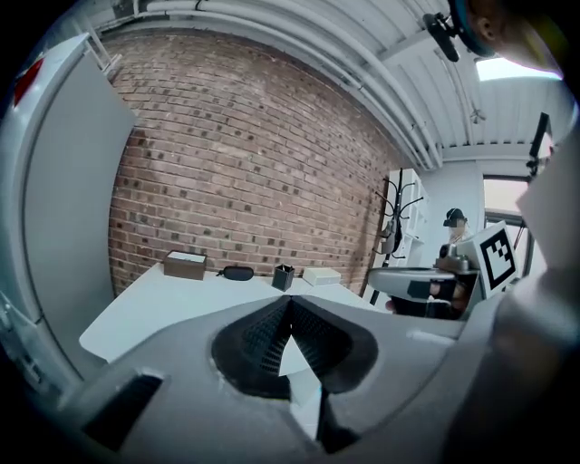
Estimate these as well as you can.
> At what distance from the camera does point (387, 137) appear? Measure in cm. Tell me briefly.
Point (387, 137) has a depth from the camera of 131.3 cm.
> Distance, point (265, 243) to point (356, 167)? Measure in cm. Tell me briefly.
Point (265, 243) and point (356, 167) are 102.8 cm apart.
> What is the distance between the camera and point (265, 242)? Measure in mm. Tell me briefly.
Point (265, 242) appears at a camera distance of 839 mm.
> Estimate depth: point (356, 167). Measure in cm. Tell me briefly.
From where the picture was taken, point (356, 167) is about 110.4 cm away.
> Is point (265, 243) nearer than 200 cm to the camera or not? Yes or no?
Yes.
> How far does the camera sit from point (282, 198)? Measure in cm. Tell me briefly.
Point (282, 198) is at a depth of 84.4 cm.
